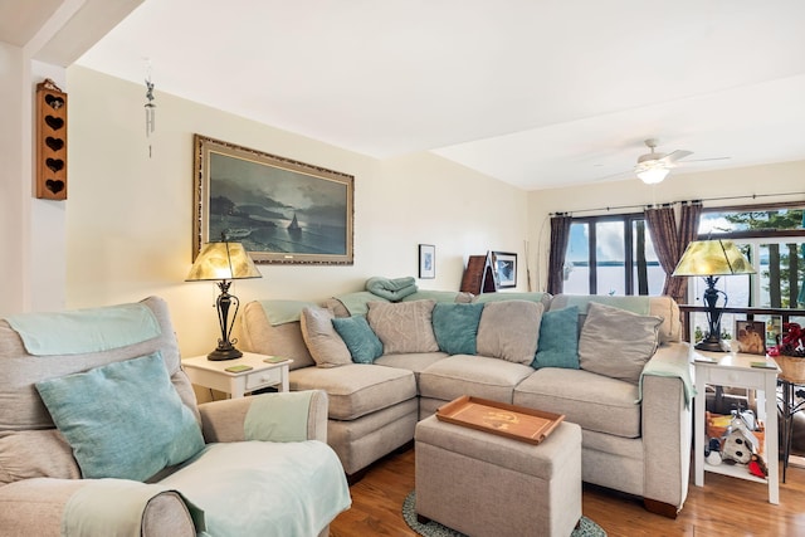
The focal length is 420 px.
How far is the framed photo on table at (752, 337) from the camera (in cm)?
251.8
